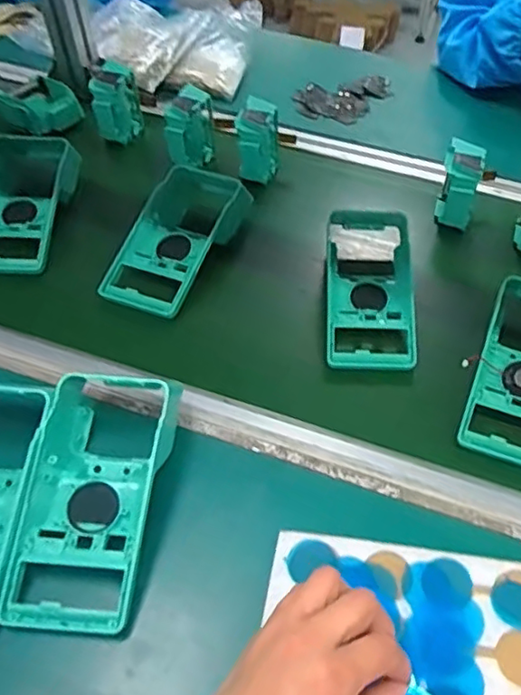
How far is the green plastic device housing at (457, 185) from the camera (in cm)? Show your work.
Edges: (470, 143), (446, 228)
True size ≈ 9.7 cm
Size in the image = √((470 - 446)² + (228 - 143)²) = 88 px
Focal length ≈ 600 px
Distance = focal length × true size / size in the image = 600 × 9.7 / 88 = 66.1 cm
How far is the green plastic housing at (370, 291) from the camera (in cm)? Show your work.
Edges: (368, 210), (370, 371)
True size ≈ 15.3 cm
Size in the image = √((370 - 368)² + (371 - 210)²) = 161 px
Distance = focal length × true size / size in the image = 600 × 15.3 / 161 = 57.0 cm
